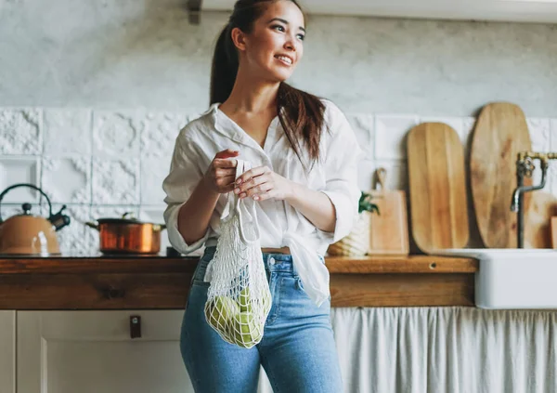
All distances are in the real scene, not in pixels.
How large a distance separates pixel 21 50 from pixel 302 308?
1399 millimetres

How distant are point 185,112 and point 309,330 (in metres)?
1.10

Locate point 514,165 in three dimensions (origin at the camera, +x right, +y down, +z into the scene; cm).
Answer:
(80, -10, 222)

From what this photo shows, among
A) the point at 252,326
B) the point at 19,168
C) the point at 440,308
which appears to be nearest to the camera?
the point at 252,326

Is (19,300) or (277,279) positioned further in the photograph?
(19,300)

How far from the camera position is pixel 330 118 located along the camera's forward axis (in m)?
1.42

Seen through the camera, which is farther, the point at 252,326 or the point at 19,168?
the point at 19,168

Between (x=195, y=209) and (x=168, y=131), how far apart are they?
2.88ft

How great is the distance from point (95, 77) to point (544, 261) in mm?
1474

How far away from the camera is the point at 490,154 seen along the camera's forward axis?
87.3 inches

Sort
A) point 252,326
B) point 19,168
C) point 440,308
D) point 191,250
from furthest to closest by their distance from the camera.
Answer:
1. point 19,168
2. point 440,308
3. point 191,250
4. point 252,326

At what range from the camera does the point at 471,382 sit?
1653 mm

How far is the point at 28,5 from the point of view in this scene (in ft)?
7.00

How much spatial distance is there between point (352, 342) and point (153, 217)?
32.5 inches

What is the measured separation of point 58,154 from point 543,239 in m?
1.63

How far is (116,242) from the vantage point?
5.70 feet

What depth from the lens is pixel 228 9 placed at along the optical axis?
7.08 feet

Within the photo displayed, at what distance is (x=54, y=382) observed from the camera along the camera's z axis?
1.60 meters

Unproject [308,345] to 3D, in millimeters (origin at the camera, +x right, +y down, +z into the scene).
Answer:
(58, 284, 1245)

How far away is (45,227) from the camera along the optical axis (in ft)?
5.92

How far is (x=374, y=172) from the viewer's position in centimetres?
222

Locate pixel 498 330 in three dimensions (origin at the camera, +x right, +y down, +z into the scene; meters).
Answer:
(0.56, 0.34, 1.66)

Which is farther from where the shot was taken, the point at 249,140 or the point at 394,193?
the point at 394,193
